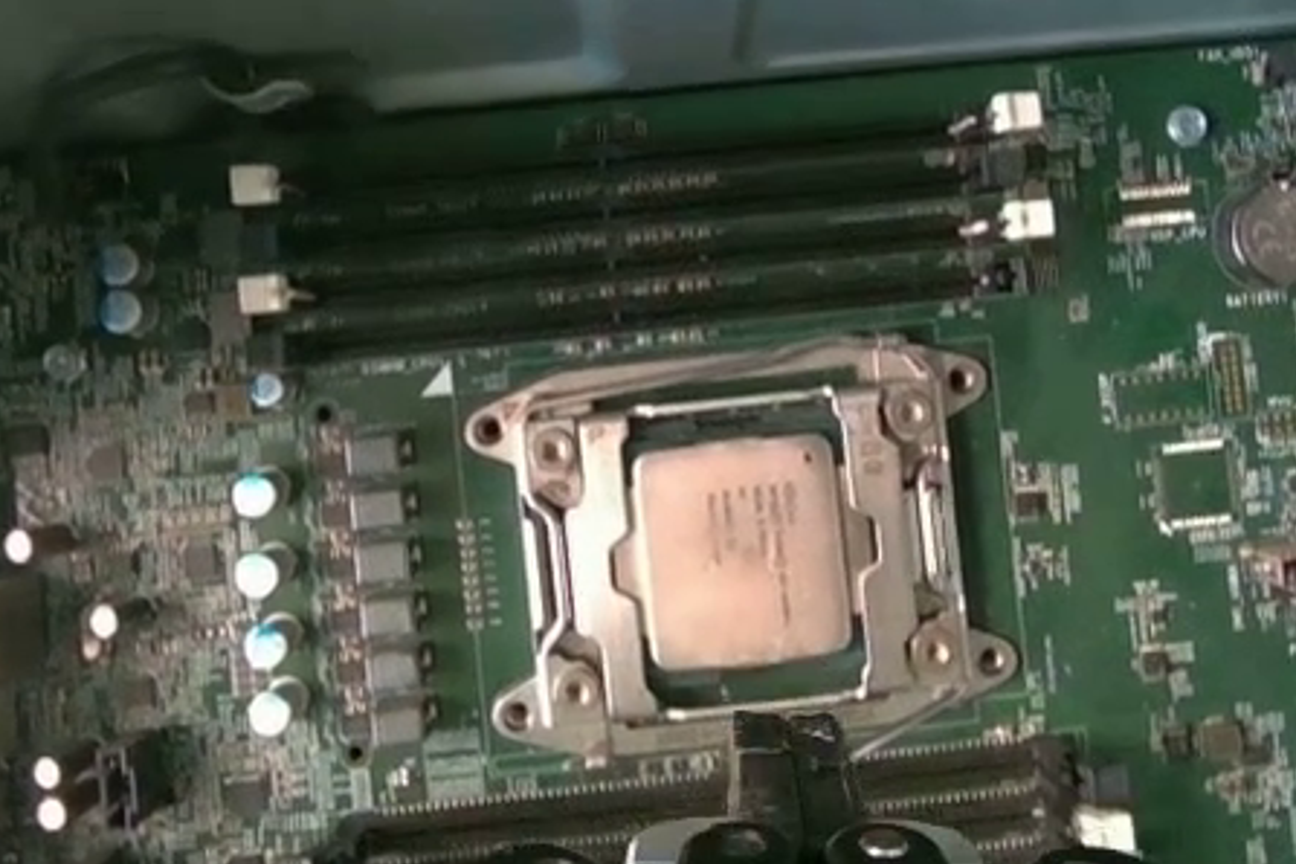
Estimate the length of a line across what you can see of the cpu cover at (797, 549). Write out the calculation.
Real span ≈ 8.4 cm
Opposite edges: (525, 577), (958, 533)
Span in the image = √((958 - 525)² + (577 - 533)²) = 435 px
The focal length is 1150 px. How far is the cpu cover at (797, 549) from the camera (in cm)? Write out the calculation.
Distance from the camera = focal length × real span / span in the image = 1150 × 8.4 / 435 = 22.2 cm
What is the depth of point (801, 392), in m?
0.223
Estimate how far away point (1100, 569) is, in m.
0.229
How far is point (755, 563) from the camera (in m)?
0.218
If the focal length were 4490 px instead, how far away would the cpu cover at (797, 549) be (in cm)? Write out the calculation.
Distance from the camera = focal length × real span / span in the image = 4490 × 8.4 / 435 = 86.7 cm
